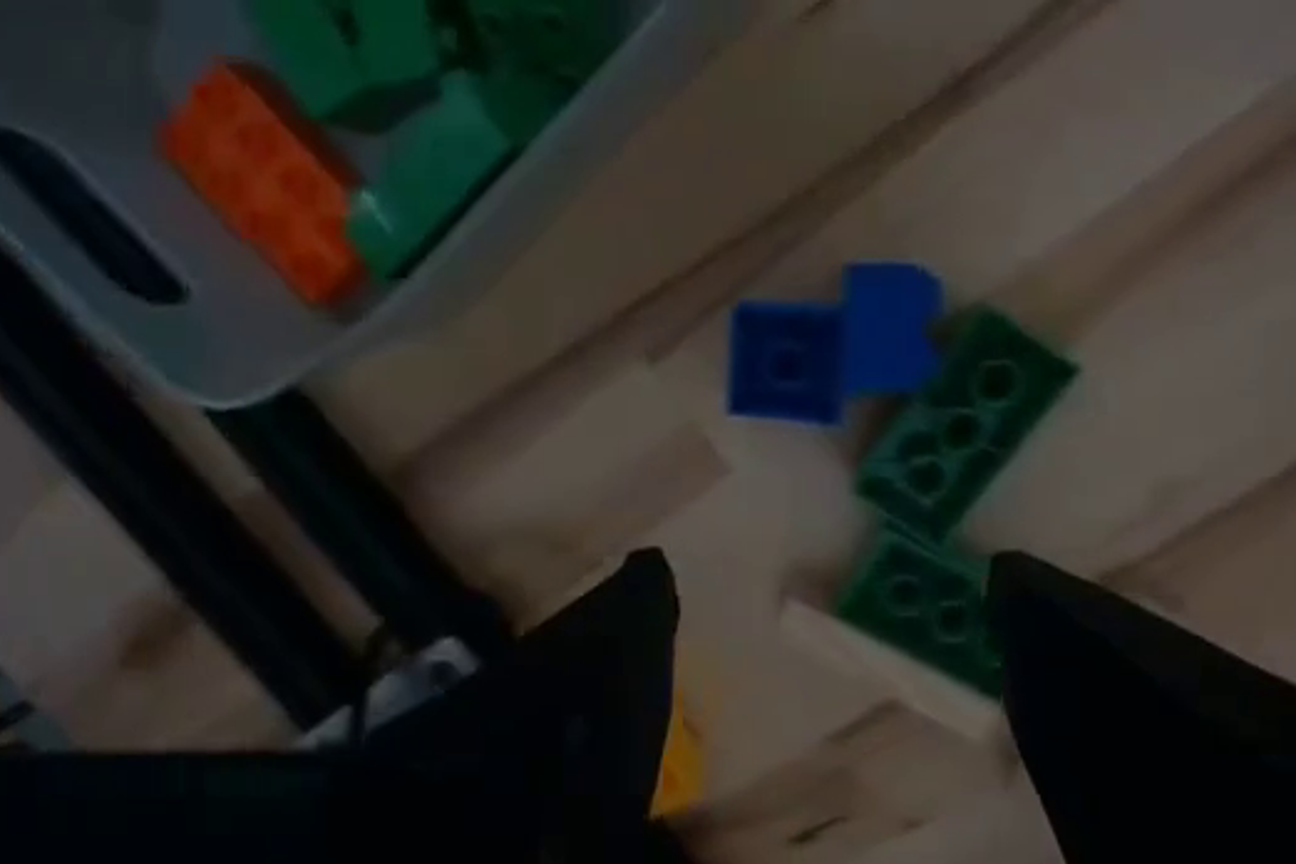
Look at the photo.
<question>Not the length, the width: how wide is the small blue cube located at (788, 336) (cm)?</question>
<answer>The small blue cube located at (788, 336): about 3.0 cm.</answer>
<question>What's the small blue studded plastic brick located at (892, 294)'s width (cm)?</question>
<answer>About 2.1 cm, judging by the image.</answer>
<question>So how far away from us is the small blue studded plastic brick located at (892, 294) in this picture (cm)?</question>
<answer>Estimated at 20.1 cm.</answer>
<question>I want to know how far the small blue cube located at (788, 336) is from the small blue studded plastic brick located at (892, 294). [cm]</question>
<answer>Best guess: 3.1 cm.</answer>
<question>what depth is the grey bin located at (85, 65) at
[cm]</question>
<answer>Estimated at 22.5 cm.</answer>
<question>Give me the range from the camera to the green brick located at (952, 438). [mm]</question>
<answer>Close to 220 mm.</answer>
